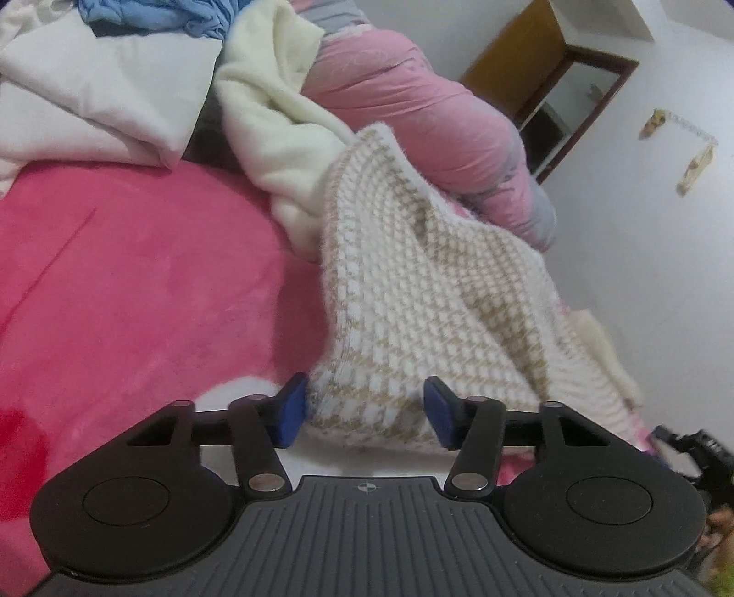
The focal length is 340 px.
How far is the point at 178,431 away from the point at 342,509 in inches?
1.92

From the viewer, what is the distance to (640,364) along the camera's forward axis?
1182mm

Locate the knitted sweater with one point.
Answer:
(413, 294)

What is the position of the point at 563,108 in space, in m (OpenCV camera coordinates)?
(1.606, -1.597, 2.167)

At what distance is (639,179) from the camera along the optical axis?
4.397 ft

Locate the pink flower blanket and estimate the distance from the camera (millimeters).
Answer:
(137, 285), 155 millimeters

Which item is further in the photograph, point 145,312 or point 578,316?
point 578,316

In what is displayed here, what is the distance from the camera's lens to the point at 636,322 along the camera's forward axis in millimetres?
1246

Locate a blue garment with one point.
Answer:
[155,18]

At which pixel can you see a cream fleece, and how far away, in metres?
(275,123), 0.295 metres

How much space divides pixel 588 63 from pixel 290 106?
293.5 cm

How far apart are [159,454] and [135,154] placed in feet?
0.85

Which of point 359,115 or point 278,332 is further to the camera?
point 359,115

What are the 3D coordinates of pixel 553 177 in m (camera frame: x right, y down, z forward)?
(1.193, -0.804, 1.895)

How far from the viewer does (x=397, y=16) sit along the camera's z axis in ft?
5.72

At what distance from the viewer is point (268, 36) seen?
311mm

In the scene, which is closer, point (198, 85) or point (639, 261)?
point (198, 85)

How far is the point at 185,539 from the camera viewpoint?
0.04m

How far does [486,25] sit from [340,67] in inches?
89.71

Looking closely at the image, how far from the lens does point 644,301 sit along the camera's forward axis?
123.4cm

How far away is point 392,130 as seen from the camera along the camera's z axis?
0.60m
